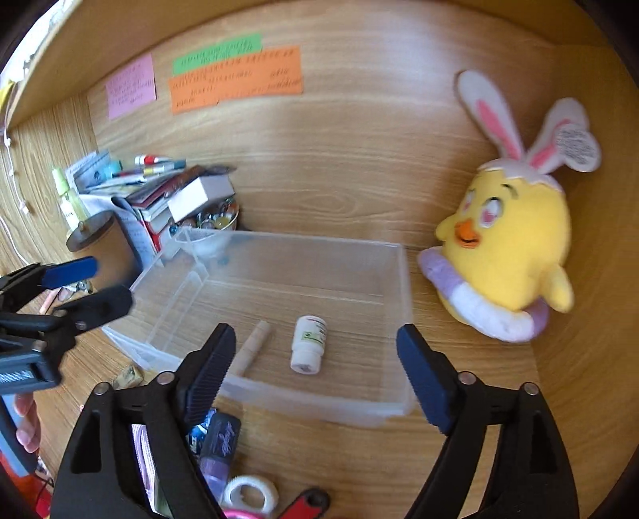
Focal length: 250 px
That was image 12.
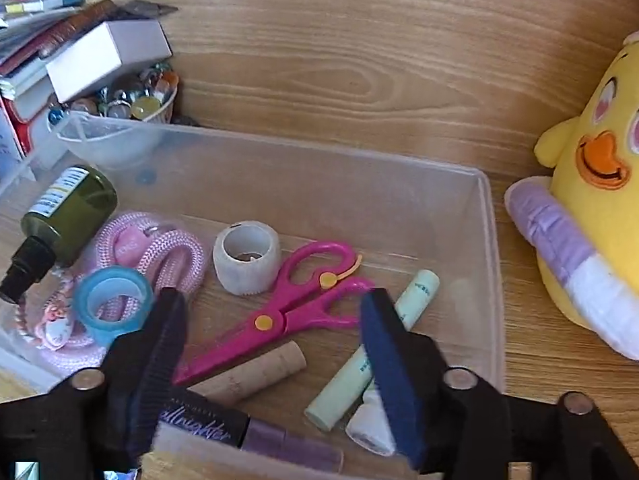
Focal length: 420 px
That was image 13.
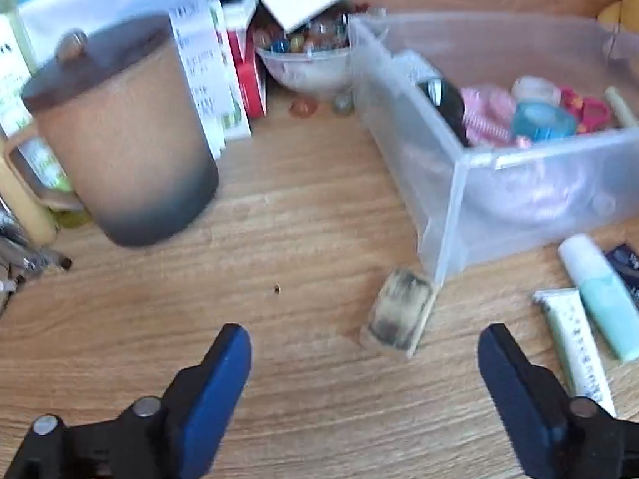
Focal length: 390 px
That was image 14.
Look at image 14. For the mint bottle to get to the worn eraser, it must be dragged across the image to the left.
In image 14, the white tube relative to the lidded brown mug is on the right.
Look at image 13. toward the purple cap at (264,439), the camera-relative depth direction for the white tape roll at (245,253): closer
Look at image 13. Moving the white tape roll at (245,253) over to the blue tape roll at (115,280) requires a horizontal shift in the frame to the left.
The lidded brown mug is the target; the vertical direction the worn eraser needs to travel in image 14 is up.
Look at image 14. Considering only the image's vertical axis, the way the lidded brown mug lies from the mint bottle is up.
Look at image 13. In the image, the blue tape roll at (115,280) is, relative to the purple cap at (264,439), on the left.
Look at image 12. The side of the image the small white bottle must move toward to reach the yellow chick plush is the right.
